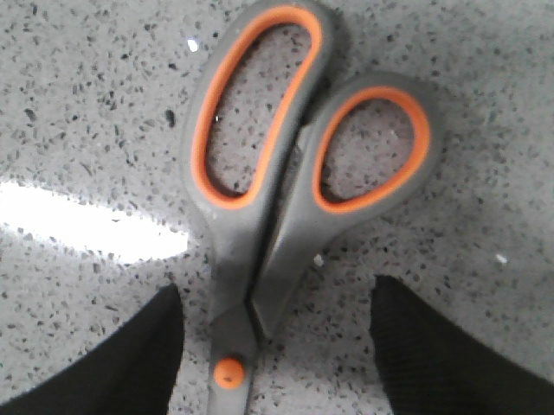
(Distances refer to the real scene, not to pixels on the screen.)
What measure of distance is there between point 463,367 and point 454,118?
94 millimetres

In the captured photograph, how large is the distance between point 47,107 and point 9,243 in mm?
47

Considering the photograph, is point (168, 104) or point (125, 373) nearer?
point (125, 373)

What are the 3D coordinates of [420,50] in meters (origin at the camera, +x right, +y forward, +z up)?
(0.046, 0.141, 0.049)

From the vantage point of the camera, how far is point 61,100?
140mm

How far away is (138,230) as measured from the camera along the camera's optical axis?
143 millimetres

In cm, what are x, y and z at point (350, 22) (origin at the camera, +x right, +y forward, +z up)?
(2.3, 14.0, 5.8)

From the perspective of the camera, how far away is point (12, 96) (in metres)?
0.140

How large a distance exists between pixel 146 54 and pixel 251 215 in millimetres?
63

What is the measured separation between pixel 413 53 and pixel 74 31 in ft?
0.365

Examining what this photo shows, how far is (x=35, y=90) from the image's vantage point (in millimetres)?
140

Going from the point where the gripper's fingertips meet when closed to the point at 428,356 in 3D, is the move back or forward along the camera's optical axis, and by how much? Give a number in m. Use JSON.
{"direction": "back", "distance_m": 0.038}

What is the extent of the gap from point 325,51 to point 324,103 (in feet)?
0.050

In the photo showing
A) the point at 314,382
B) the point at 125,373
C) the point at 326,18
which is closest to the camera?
the point at 125,373

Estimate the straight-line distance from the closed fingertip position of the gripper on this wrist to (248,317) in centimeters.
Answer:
2.5

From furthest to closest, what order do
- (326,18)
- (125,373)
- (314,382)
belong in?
(314,382)
(326,18)
(125,373)

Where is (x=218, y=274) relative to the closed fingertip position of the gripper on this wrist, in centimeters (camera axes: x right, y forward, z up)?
(-2.1, 1.9, 0.7)

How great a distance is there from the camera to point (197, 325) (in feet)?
0.479

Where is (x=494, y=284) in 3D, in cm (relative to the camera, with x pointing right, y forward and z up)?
(7.3, 14.6, -2.9)

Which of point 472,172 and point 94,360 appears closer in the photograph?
point 94,360

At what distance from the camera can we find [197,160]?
0.438 ft

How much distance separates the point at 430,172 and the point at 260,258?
60mm

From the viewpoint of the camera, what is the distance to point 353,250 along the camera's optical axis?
14.5 cm

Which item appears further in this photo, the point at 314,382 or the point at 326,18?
the point at 314,382

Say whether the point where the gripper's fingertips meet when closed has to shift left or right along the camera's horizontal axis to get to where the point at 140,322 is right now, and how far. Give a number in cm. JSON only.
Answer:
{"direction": "left", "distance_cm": 3.1}

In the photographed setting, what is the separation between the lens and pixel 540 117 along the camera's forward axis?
0.469ft

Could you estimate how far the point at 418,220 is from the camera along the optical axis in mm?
144
